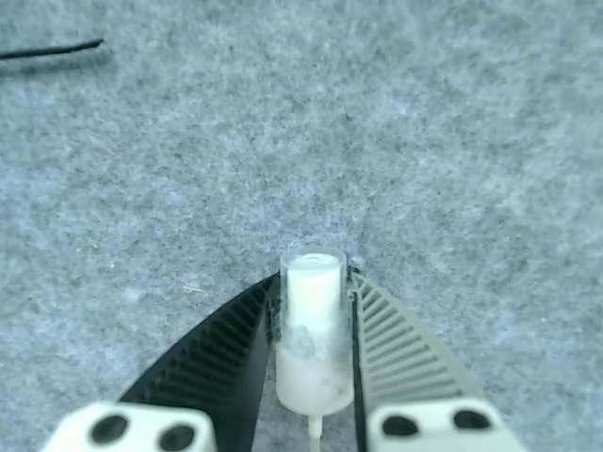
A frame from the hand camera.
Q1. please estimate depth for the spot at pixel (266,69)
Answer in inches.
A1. I'd estimate 5.9 inches.

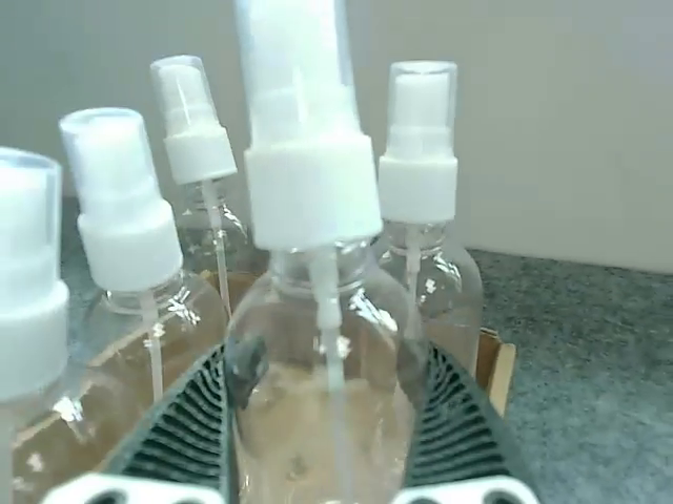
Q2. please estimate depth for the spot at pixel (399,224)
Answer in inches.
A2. I'd estimate 5.4 inches.

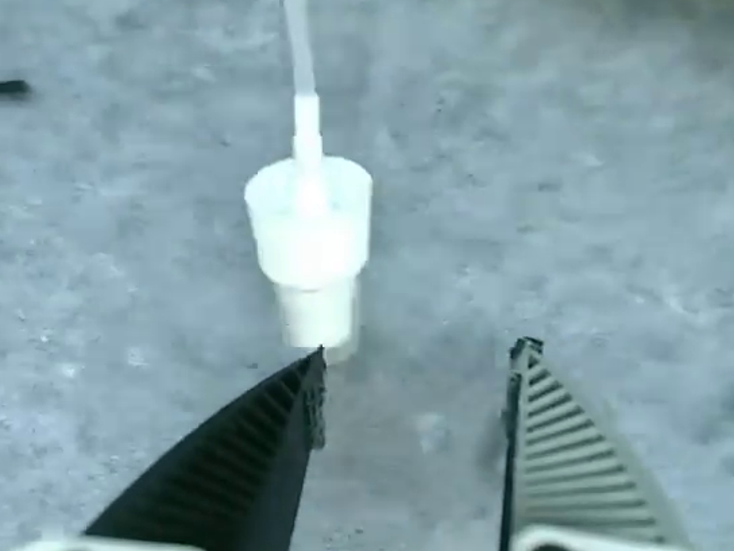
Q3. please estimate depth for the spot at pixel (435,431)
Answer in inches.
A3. I'd estimate 6.7 inches.

